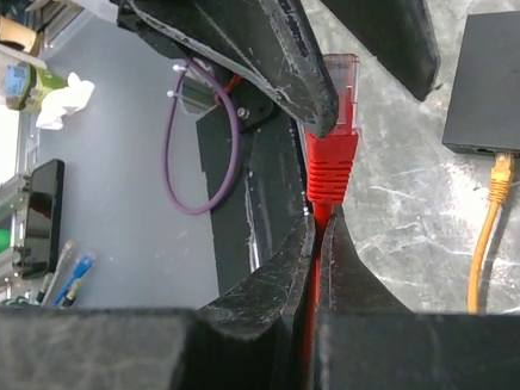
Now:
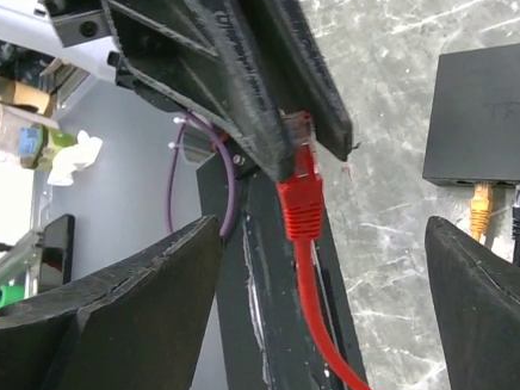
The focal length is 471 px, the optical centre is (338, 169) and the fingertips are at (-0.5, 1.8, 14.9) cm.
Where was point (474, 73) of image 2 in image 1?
[503, 37]
